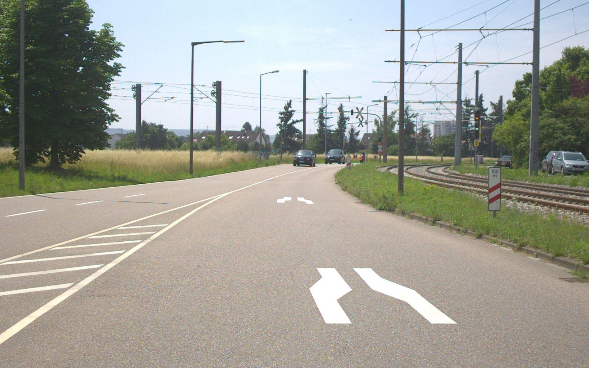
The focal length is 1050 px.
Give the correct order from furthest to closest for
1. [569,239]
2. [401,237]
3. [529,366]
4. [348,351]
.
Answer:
[401,237] → [569,239] → [348,351] → [529,366]

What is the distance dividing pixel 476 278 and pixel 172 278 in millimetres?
4033

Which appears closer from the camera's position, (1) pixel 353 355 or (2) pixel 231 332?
(1) pixel 353 355

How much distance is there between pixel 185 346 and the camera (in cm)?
874

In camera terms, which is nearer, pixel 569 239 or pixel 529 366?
pixel 529 366

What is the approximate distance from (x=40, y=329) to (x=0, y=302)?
73.8 inches

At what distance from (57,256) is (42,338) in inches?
287

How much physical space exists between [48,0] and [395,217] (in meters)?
30.3

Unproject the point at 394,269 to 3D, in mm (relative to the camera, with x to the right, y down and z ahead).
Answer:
(1441, 1262, 14941)

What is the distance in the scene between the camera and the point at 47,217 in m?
24.7

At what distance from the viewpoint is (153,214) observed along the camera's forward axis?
26944 mm

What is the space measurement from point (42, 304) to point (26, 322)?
48.7 inches

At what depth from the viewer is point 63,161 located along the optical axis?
55.1m

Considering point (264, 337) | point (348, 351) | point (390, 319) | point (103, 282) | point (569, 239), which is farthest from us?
point (569, 239)

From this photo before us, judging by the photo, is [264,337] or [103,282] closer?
[264,337]

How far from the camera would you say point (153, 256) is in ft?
53.9

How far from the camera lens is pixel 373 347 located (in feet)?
28.8

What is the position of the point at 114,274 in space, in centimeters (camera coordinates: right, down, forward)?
(-236, 124, 1392)

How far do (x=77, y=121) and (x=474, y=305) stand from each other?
4345cm

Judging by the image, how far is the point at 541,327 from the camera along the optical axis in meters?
9.81

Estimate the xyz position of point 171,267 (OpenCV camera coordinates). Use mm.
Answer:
(-1728, 1227, 14938)

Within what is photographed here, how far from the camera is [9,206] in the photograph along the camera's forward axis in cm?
2856

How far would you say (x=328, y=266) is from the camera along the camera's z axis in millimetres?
15354
